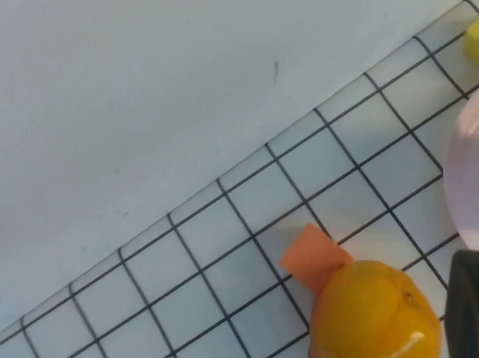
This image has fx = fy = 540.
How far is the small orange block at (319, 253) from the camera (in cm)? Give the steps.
True size ≈ 3.8 cm
Endpoints: (297, 279), (332, 239)
Size in the image = sqrt((332 - 297)^2 + (279 - 239)^2) = 53 px
Distance = focal length * true size / size in the image = 540 * 3.8 / 53 = 38.7 cm
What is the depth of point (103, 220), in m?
0.38
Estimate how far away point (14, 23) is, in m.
0.21
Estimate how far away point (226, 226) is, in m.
0.43
